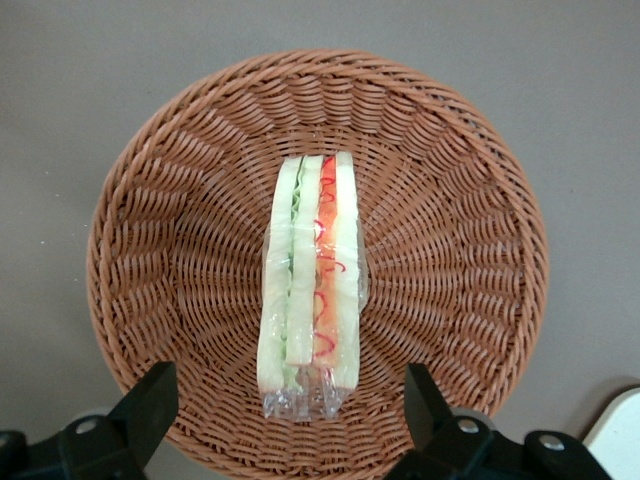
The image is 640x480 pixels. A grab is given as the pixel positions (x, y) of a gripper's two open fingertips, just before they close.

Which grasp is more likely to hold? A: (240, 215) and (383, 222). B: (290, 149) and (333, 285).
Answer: A

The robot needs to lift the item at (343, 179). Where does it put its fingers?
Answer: [[228, 301], [397, 284]]

